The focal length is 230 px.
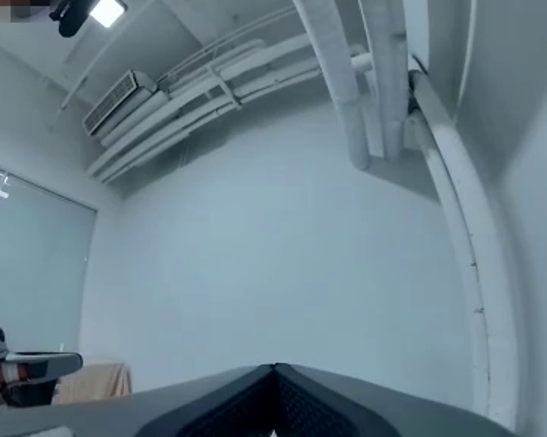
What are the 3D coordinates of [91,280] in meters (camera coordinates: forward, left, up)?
(2.058, 2.026, -0.627)

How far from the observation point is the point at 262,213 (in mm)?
1566

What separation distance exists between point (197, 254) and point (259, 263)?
574 millimetres

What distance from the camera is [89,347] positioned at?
1773 millimetres

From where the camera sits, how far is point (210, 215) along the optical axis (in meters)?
1.788

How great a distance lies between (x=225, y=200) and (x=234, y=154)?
1.423 ft

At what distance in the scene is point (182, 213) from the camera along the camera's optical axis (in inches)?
77.48

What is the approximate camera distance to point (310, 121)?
1.694 metres

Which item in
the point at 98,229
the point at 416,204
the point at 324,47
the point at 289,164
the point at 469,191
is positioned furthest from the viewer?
the point at 98,229

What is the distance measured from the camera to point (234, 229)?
5.335 ft

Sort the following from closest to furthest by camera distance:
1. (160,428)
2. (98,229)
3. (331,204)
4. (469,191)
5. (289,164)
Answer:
1. (160,428)
2. (469,191)
3. (331,204)
4. (289,164)
5. (98,229)

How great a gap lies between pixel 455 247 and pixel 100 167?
3.172 metres

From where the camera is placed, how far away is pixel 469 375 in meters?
0.707

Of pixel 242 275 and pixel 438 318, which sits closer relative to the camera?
pixel 438 318

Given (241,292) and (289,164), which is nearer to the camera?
(241,292)

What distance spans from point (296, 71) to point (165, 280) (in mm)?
1920

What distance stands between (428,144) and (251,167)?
124.5cm

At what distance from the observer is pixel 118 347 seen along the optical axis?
5.875 feet

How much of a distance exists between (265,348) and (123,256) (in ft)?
6.373

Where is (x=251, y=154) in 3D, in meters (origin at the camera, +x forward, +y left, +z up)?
(1.835, 0.177, 0.518)

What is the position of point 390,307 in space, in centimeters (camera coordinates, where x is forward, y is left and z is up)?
(100.7, -59.5, -43.8)

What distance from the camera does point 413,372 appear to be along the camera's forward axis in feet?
2.737

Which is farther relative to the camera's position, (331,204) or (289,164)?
(289,164)
